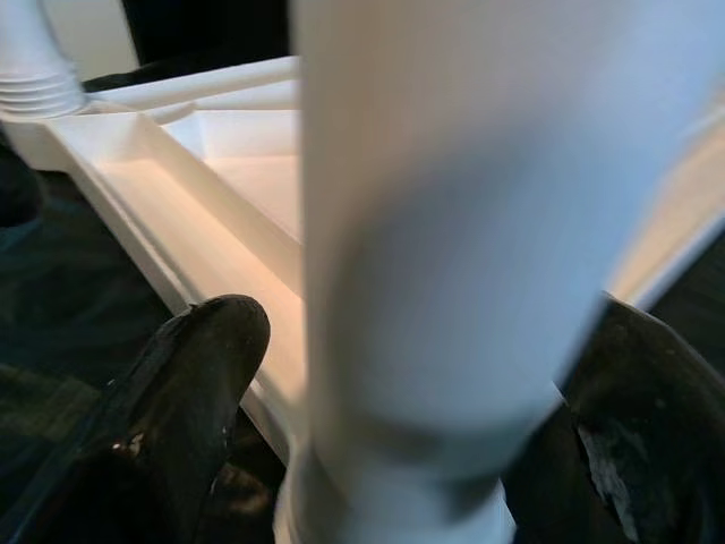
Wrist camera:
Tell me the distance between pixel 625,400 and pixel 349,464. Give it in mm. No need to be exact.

46 millimeters

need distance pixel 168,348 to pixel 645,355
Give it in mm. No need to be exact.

73 millimeters

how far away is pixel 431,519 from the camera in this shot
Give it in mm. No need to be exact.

79 millimeters

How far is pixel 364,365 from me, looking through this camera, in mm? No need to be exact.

64 millimeters

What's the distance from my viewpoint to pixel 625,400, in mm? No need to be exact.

70 millimeters

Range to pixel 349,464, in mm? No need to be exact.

77 millimeters

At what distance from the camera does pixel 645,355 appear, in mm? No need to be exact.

69 millimeters

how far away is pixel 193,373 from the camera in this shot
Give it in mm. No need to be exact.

69 millimeters

